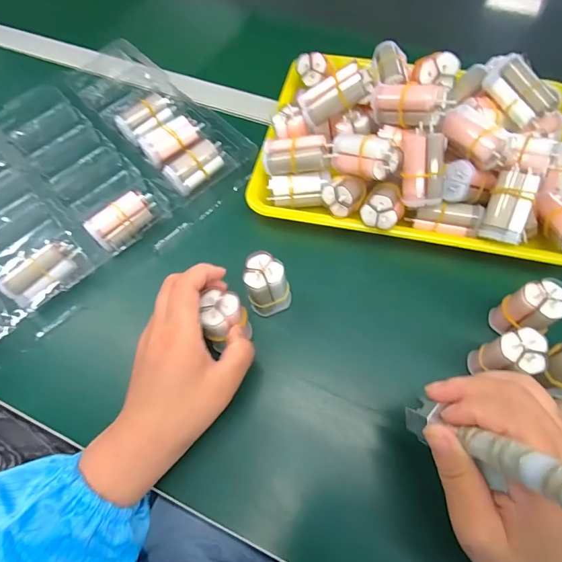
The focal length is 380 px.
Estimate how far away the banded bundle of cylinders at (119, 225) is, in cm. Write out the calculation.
Endpoints: (95, 239), (152, 196)
True size ≈ 7.4 cm
Apparent size = √((152 - 95)² + (239 - 196)²) = 71 px
Depth = focal length × true size / apparent size = 380 × 7.4 / 71 = 39.6 cm
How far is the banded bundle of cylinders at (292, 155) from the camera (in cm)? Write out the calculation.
Endpoints: (262, 159), (329, 151)
True size ≈ 6.8 cm
Apparent size = √((329 - 262)² + (159 - 151)²) = 67 px
Depth = focal length × true size / apparent size = 380 × 6.8 / 67 = 38.6 cm
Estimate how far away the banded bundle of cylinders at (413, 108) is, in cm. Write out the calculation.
Endpoints: (370, 105), (445, 105)
True size ≈ 6.9 cm
Apparent size = 445 - 370 = 75 px
Depth = focal length × true size / apparent size = 380 × 6.9 / 75 = 35.0 cm
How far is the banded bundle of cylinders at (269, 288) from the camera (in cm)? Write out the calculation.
Endpoints: (255, 251), (275, 314)
True size ≈ 5.9 cm
Apparent size = √((275 - 255)² + (314 - 251)²) = 66 px
Depth = focal length × true size / apparent size = 380 × 5.9 / 66 = 34.0 cm
